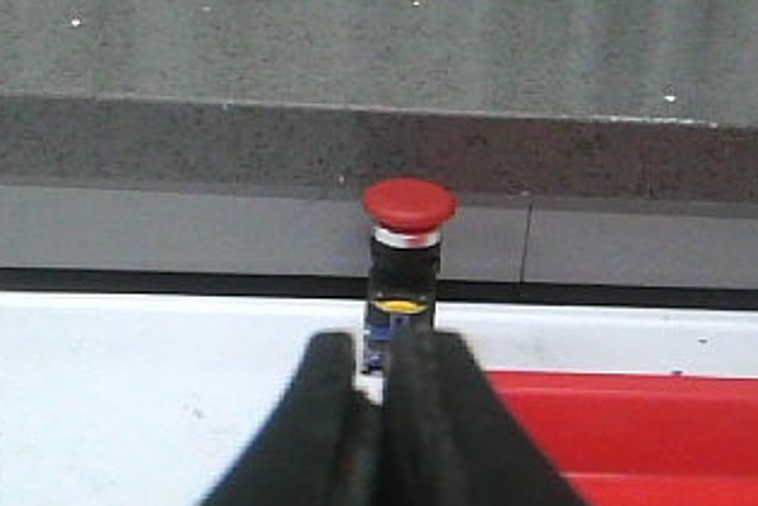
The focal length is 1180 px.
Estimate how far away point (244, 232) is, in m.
0.546
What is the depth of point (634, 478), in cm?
43.2
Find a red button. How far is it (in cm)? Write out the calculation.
Pixel: (403, 206)
Opposite edges: (364, 204), (456, 204)
Size in the image = 456 - 364 = 92 px
Actual size ~ 3.7 cm
Depth = focal length * actual size / size in the image = 1180 * 3.7 / 92 = 47.5 cm
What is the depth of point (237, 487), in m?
0.088
